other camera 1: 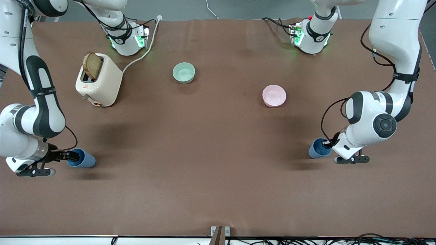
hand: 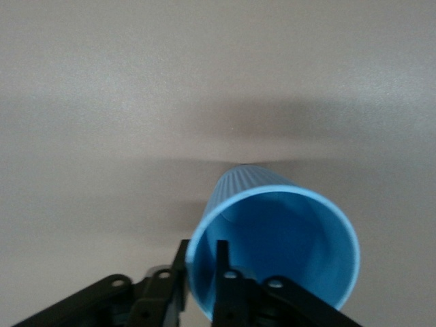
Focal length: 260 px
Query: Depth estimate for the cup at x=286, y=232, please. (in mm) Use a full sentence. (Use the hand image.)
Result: From the look of it, the cup at x=286, y=232 is 187 mm from the camera.
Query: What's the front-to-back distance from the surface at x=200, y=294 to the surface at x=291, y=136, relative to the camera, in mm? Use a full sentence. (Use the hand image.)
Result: Compared with the surface at x=200, y=294, the surface at x=291, y=136 is farther from the lens by 81 mm.
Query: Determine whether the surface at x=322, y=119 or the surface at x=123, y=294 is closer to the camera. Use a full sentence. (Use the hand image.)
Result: Of the surface at x=322, y=119 and the surface at x=123, y=294, nearest the camera position is the surface at x=123, y=294.
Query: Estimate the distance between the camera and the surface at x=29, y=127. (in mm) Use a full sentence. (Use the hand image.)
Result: From where the picture was taken, the surface at x=29, y=127 is about 206 mm away.
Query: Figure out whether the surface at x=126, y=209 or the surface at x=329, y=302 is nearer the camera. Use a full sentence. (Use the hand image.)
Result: Of the surface at x=329, y=302 and the surface at x=126, y=209, the shallower in depth is the surface at x=329, y=302.
